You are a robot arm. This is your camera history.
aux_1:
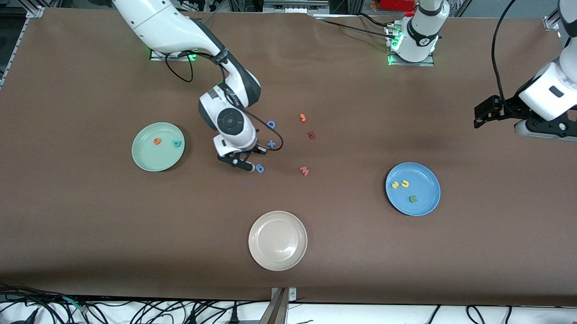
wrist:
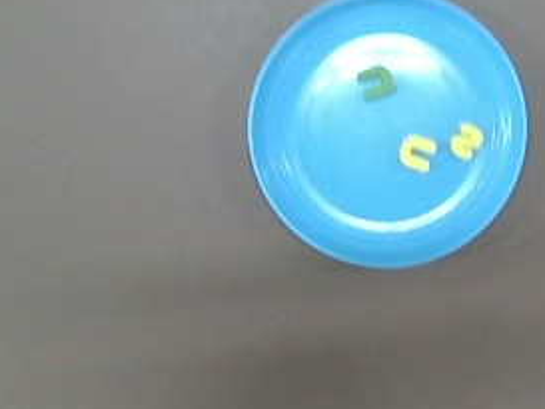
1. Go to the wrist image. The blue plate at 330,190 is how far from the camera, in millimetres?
The range from the camera to the blue plate at 330,190 is 566 mm.
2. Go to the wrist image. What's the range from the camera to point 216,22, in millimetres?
Point 216,22 appears at a camera distance of 567 mm.
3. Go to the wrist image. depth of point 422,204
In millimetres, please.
The camera sees point 422,204 at a depth of 562 mm.
